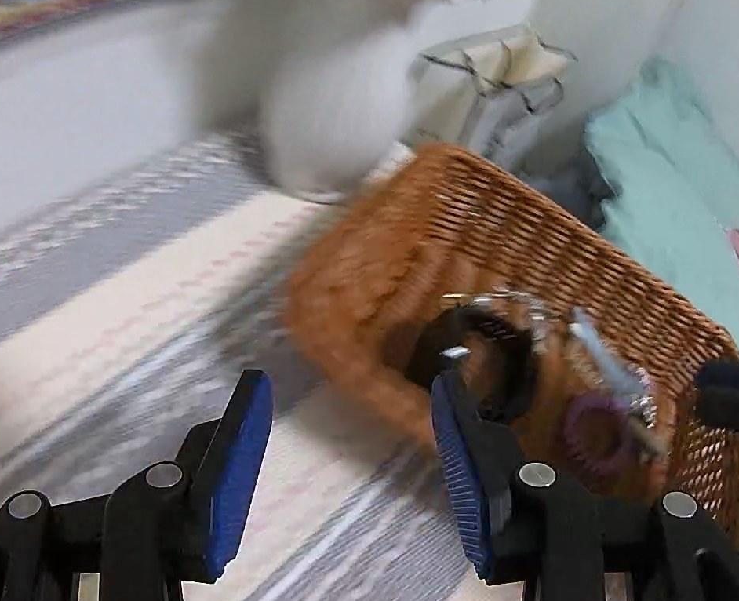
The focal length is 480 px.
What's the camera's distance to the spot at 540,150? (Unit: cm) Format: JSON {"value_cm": 79.6}
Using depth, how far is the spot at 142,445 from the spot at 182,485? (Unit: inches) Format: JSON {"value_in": 6.1}
